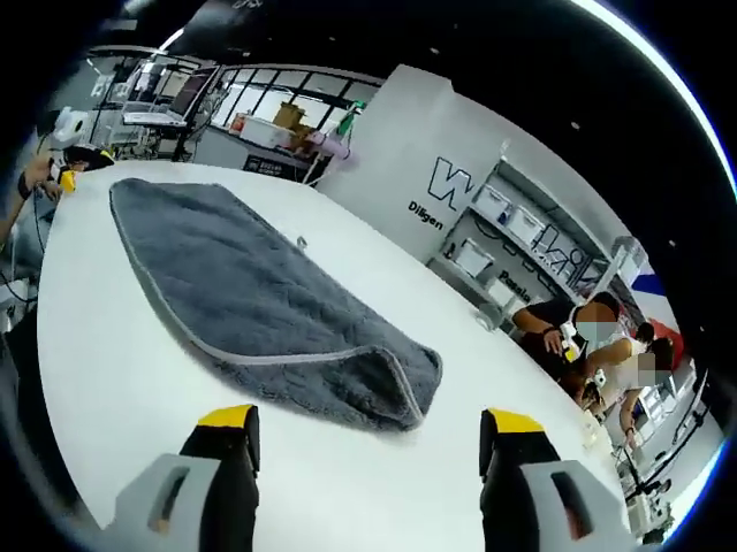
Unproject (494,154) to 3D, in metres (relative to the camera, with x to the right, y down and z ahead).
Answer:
(1.566, -1.785, 2.405)

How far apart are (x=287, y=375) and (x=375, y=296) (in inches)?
12.83

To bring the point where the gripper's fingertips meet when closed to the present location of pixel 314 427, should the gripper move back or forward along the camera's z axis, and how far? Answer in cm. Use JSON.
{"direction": "forward", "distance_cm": 7.8}

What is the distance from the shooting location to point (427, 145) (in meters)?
2.609

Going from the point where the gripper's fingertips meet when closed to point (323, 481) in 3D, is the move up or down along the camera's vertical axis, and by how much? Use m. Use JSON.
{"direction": "down", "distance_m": 0.106}

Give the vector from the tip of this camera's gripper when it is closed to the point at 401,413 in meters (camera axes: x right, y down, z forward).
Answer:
(0.020, 0.069, 0.104)

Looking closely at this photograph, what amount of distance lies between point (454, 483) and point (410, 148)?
326.6 centimetres

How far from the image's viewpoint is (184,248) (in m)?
0.266

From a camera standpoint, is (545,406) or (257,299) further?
(545,406)

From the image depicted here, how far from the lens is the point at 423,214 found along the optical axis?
2.887m

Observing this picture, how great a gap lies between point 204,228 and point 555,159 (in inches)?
142.42

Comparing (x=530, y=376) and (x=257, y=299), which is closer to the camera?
(x=257, y=299)

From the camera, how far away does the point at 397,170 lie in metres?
2.807

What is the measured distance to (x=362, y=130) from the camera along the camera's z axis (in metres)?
2.717

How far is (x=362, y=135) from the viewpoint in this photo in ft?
8.968

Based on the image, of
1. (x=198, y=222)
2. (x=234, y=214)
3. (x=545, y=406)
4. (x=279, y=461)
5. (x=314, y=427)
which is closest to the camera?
(x=279, y=461)

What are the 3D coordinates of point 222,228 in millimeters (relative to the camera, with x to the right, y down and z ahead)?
(-268, -121, 367)

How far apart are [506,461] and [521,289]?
3.097m

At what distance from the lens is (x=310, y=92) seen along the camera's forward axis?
10.074 feet

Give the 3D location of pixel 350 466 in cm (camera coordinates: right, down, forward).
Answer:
(-1.9, 16.2, 18.7)

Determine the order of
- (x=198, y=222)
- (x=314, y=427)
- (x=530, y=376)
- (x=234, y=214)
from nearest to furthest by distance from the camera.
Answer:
(x=314, y=427) → (x=198, y=222) → (x=234, y=214) → (x=530, y=376)

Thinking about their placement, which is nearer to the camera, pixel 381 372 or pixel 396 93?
pixel 381 372

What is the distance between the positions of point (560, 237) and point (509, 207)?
1023mm

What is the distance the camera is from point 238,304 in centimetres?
26.0

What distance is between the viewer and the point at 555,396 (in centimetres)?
70.6

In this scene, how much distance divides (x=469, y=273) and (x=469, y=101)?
92.78 inches

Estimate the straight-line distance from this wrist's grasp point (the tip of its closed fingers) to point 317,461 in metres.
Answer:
0.121
